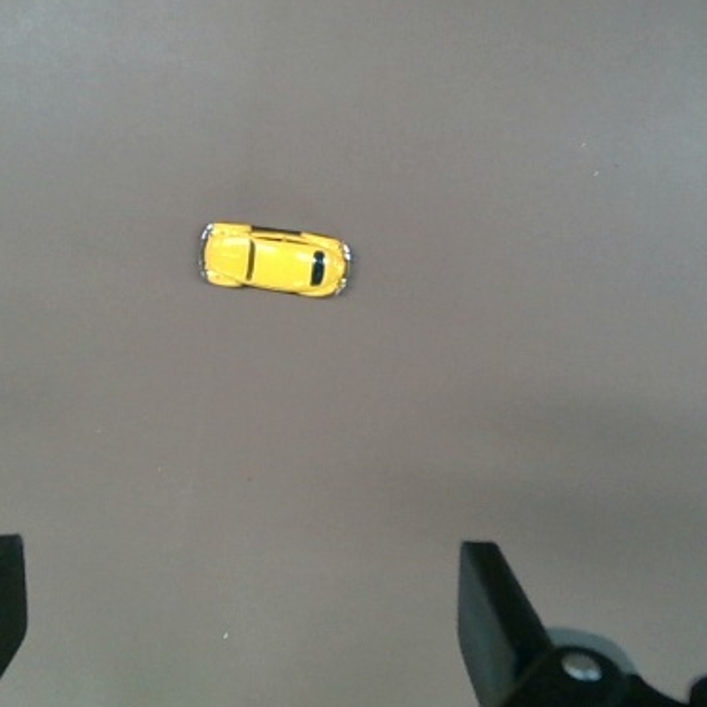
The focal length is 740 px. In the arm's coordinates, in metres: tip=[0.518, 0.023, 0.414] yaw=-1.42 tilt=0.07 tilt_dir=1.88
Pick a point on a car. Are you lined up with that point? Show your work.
Car: at (276, 262)
Where the gripper would land: (313, 296)
Error right in the picture ≈ -0.026 m
Error up in the picture ≈ 0.030 m
Picture right, in the arm's axes = (cos(yaw), sin(yaw)) = (cos(-1.42), sin(-1.42)) = (0.150, -0.989)
Picture up, in the arm's axes = (-sin(yaw), cos(yaw)) = (0.989, 0.150)
Move = error right × picture right + error up × picture up = -0.026 × (0.150, -0.989) + 0.030 × (0.989, 0.150) = (0.026, 0.030) m
Goal = tip + move = (0.518, 0.023) + (0.026, 0.030) = (0.544, 0.053) m
Length of the move = √(0.026² + 0.030²) = 0.040 m
Lined up (within 0.02 m)? 0.040 ≥ 0.02, so no
